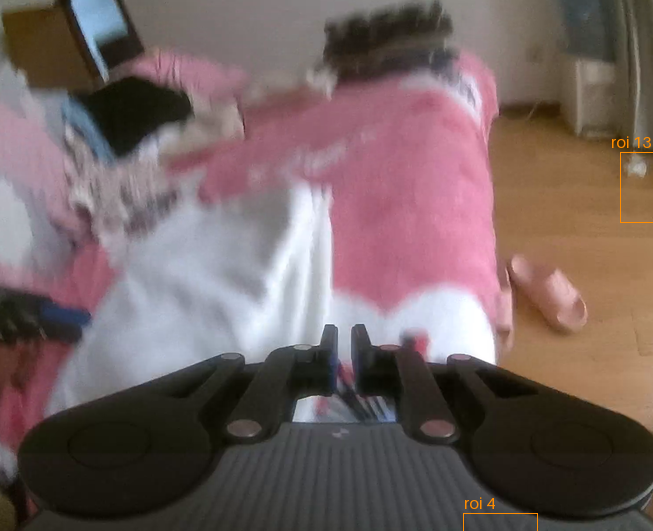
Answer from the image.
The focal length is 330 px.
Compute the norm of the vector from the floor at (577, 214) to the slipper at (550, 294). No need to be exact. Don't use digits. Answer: forty centimetres
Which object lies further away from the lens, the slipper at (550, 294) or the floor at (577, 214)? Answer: the floor
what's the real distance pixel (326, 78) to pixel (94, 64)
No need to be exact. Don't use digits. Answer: two hundred fifty-nine centimetres
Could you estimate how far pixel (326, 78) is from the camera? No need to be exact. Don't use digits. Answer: fifty-nine centimetres
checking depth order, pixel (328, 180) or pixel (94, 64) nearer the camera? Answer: pixel (328, 180)
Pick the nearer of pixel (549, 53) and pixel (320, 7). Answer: pixel (549, 53)
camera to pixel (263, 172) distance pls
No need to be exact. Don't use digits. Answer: forty-one centimetres
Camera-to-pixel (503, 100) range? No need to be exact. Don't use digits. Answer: one hundred thirty-six centimetres
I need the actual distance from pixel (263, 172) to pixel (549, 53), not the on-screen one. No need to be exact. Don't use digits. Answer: one hundred fifty-eight centimetres
